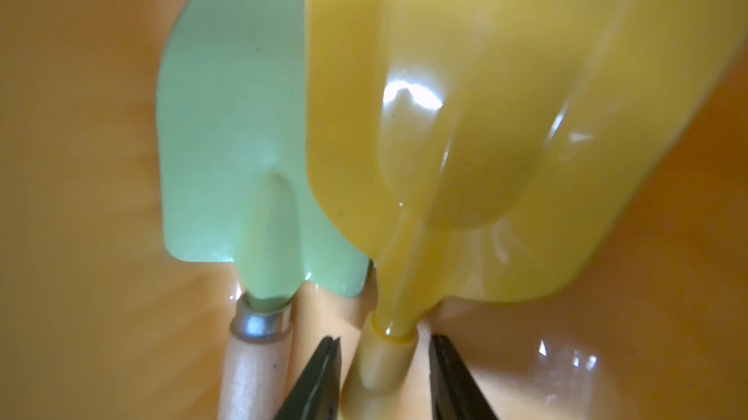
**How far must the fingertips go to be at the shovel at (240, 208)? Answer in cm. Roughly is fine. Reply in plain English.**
I'd put it at 6 centimetres.

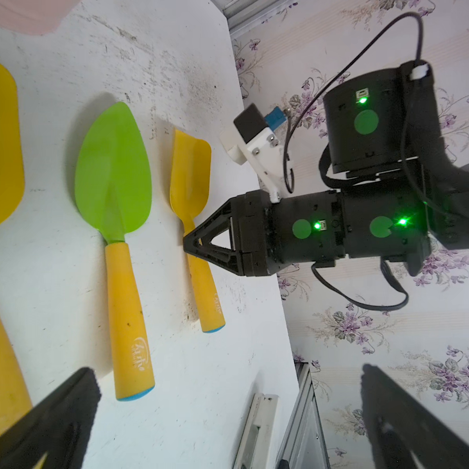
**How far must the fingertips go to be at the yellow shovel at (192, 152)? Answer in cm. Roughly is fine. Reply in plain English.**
I'd put it at 25 centimetres.

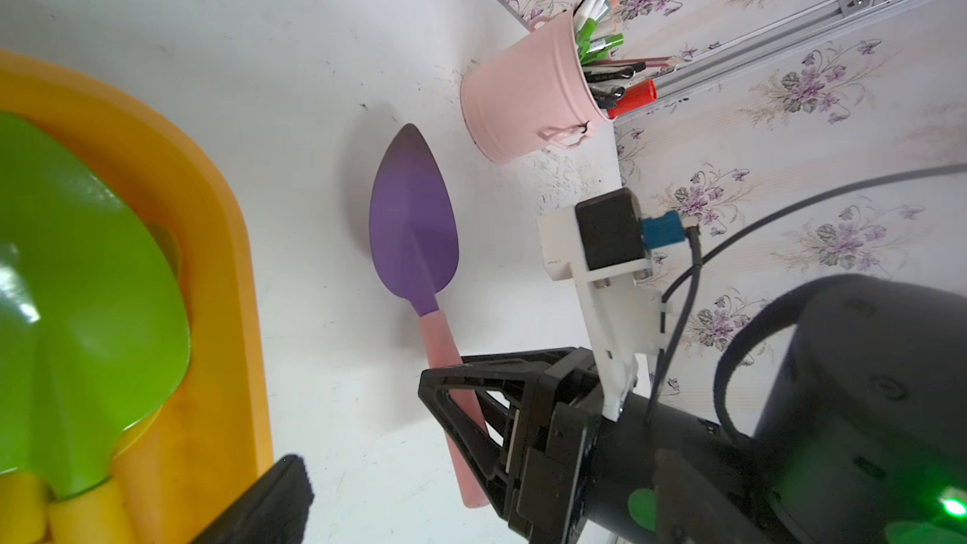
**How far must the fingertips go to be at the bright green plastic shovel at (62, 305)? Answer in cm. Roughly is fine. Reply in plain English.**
I'd put it at 15 centimetres.

